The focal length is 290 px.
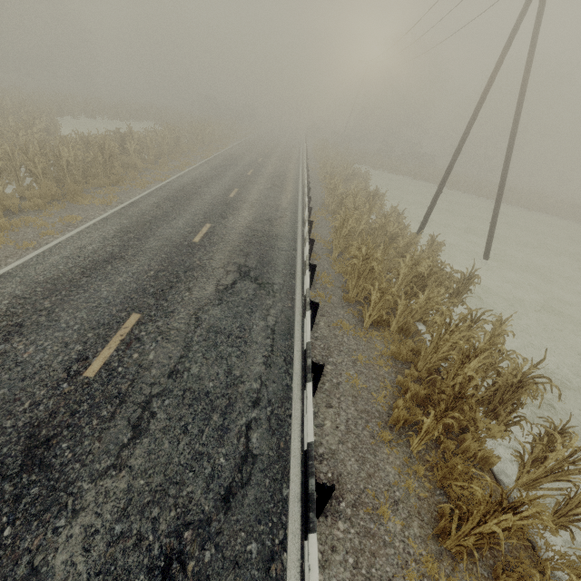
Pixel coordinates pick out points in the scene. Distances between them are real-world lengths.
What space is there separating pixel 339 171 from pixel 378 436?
21.9 metres

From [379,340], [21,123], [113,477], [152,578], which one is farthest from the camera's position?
[21,123]

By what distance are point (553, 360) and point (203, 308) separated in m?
11.1

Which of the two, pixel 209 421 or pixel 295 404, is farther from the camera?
pixel 295 404

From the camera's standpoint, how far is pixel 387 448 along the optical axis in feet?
16.6

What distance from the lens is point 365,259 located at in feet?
27.8

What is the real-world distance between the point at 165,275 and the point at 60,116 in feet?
104

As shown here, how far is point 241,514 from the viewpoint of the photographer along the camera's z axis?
3775mm

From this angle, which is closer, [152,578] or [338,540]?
[152,578]

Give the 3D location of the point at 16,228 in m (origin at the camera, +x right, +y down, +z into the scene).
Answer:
(-8.55, -1.94, 9.07)

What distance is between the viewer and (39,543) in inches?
124

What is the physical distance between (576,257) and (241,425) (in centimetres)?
2681

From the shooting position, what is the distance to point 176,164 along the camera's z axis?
1933 centimetres

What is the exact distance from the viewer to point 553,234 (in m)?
25.9

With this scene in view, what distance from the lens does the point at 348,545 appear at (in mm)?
3879

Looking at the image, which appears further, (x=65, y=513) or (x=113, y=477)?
(x=113, y=477)

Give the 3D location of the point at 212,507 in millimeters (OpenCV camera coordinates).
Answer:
(-1008, 2811, 3771)

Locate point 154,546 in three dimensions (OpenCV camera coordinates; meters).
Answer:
(-1.56, 2.94, 3.33)

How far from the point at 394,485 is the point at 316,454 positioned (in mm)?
1309

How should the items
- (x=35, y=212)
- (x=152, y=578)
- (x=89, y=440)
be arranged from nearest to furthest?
(x=152, y=578) < (x=89, y=440) < (x=35, y=212)
